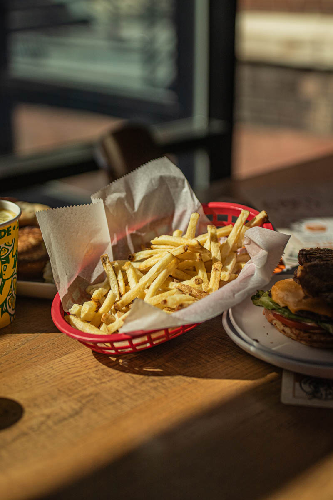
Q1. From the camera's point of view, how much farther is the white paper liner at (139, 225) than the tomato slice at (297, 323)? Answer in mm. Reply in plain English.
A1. Taking the tomato slice at (297, 323) as the reference, the white paper liner at (139, 225) is farther away by 146 mm.

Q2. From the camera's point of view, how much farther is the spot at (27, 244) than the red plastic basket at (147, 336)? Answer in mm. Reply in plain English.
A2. Taking the red plastic basket at (147, 336) as the reference, the spot at (27, 244) is farther away by 136 mm.

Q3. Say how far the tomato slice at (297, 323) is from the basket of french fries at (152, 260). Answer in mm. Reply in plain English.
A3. The distance separating the tomato slice at (297, 323) and the basket of french fries at (152, 260) is roughly 155 mm.

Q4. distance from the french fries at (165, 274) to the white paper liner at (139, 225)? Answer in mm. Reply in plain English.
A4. The french fries at (165, 274) and the white paper liner at (139, 225) sit about 121 mm from each other.

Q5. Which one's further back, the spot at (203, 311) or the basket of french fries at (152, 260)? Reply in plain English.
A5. Between the spot at (203, 311) and the basket of french fries at (152, 260), the greater distance from the camera belongs to the basket of french fries at (152, 260).

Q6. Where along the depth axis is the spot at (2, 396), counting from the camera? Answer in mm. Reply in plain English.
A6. The spot at (2, 396) has a depth from the camera of 638 mm.

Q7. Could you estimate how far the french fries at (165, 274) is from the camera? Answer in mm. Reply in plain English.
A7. The picture puts the french fries at (165, 274) at a depth of 686 mm.

